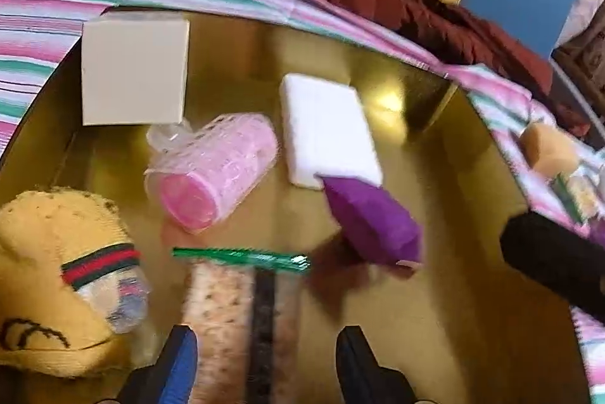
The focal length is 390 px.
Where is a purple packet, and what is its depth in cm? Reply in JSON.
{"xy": [370, 220], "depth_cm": 16.9}
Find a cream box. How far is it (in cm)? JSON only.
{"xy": [135, 71], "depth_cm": 16.2}
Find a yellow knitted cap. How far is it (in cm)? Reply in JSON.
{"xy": [47, 283], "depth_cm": 10.9}
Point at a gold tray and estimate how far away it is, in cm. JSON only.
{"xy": [465, 296], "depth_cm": 21.5}
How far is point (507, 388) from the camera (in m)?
0.182
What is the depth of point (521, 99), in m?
0.395
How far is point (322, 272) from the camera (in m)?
0.197
